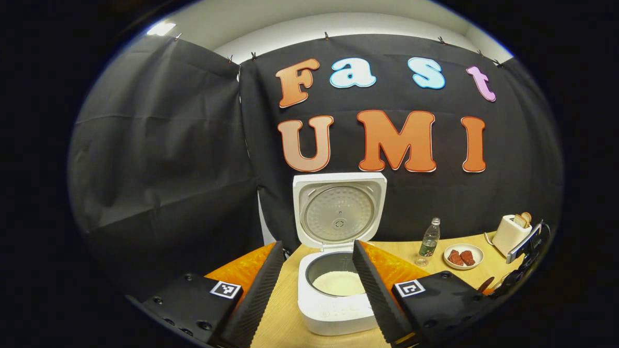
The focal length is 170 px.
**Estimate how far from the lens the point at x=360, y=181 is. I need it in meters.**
0.397

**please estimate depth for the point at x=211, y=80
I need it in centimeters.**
74.0

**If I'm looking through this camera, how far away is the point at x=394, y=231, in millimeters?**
716

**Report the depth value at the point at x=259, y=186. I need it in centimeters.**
111.1

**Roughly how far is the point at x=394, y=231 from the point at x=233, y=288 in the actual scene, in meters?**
0.847

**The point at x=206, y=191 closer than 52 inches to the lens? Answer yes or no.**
yes

